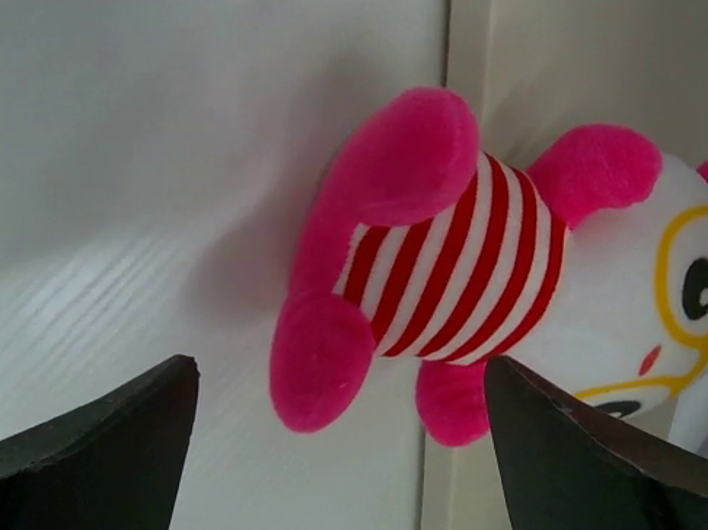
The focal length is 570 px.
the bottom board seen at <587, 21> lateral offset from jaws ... right by 103 millimeters
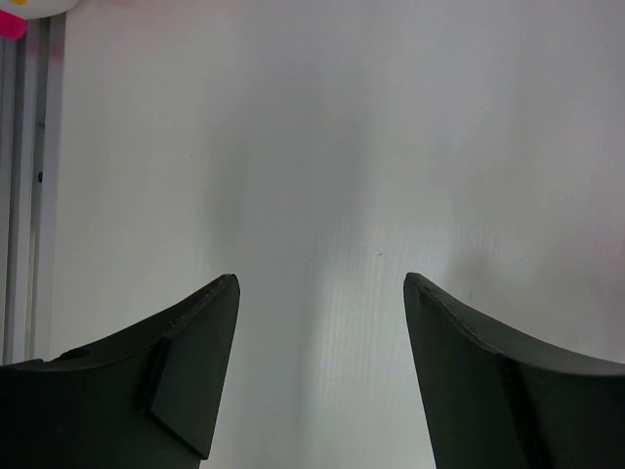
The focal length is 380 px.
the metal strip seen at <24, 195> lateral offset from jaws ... left by 250 millimeters
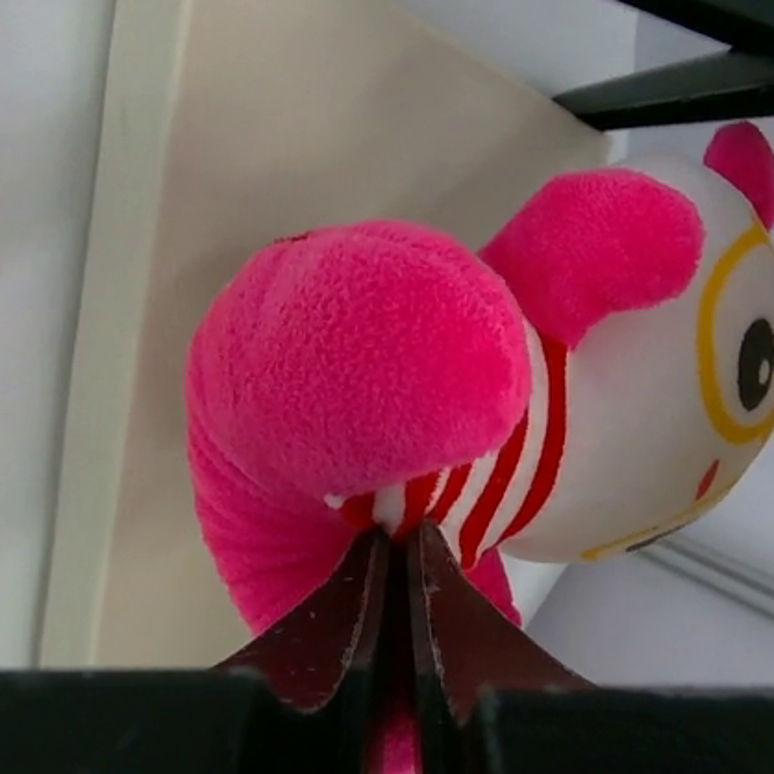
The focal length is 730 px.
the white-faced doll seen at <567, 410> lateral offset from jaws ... right by 37 millimeters
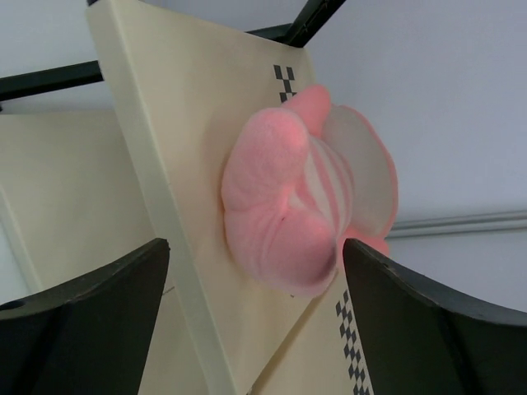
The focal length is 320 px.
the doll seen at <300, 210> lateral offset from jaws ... right by 22 millimeters
